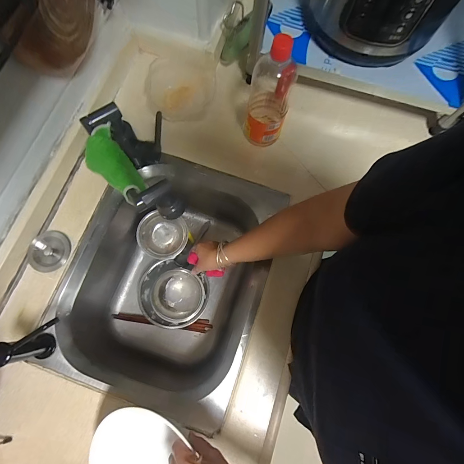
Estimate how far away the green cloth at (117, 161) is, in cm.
44.9
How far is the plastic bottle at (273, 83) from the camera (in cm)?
52.2
